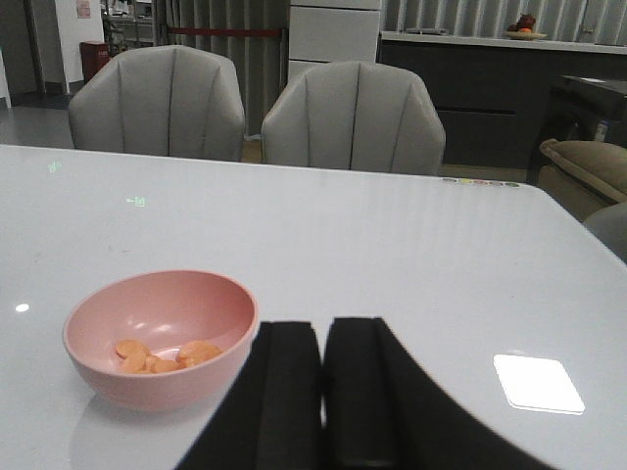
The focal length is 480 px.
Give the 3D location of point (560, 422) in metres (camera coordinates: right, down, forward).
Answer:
(0.182, 0.145, 0.354)

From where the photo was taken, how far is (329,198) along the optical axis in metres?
0.768

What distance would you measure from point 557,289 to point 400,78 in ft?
2.888

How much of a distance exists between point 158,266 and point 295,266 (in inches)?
5.99

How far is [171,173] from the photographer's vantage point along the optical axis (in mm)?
839

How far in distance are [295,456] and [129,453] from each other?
11.09 inches

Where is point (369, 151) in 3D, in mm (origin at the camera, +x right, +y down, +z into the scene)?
(161, -198, 1317)

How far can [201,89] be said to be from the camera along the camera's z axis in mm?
1351

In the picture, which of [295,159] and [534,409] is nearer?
[534,409]

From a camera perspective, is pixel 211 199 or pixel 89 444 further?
pixel 211 199

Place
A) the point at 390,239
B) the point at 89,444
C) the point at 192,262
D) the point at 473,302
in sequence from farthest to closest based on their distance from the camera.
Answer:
the point at 390,239
the point at 192,262
the point at 473,302
the point at 89,444

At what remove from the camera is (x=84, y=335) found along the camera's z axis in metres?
0.343

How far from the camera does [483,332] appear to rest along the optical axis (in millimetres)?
454

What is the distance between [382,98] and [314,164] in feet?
0.824

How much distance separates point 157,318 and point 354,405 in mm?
343

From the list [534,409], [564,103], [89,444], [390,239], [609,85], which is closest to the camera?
[89,444]

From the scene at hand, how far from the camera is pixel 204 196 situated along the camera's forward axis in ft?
2.450

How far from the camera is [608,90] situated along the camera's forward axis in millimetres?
1674

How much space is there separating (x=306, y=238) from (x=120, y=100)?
97.8 centimetres

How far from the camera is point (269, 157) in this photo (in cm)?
125.3

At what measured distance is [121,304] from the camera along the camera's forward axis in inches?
15.12

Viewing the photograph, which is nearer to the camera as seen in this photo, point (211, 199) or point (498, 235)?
point (498, 235)

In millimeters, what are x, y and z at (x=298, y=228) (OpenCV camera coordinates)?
(-17, 7, 652)
